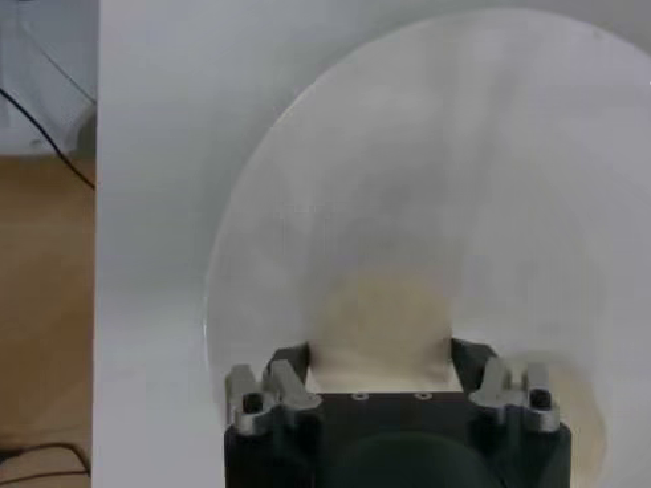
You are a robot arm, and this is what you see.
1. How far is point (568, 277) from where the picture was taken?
24.1 cm
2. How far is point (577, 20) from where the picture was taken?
21.6 cm
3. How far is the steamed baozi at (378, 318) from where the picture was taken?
23.2 cm
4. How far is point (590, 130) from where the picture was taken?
23.0 cm
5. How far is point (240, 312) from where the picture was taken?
22.0 cm
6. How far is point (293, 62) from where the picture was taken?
22.8 cm
